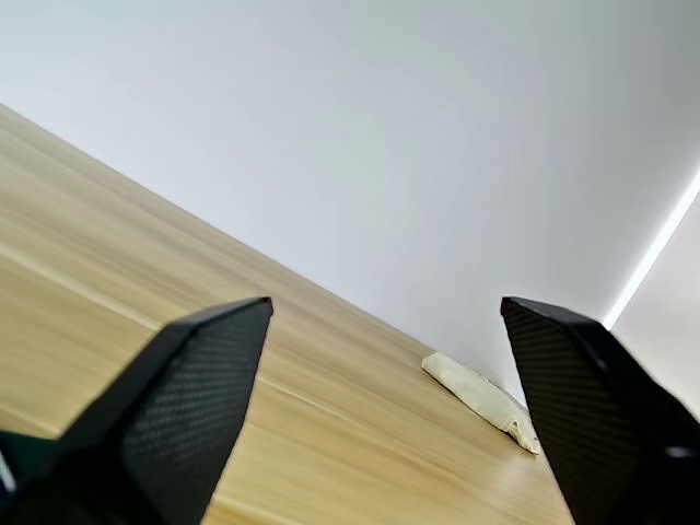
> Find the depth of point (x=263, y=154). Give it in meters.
0.561m
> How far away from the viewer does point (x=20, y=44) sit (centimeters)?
46.3cm
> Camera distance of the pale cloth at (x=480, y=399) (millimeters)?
559mm
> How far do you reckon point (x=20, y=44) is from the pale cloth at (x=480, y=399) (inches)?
35.1in
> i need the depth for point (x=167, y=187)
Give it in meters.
0.551m
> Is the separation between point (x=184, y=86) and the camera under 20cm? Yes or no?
No
